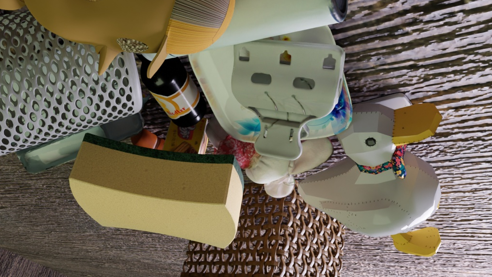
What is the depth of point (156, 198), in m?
0.65
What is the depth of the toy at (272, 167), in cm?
71.9
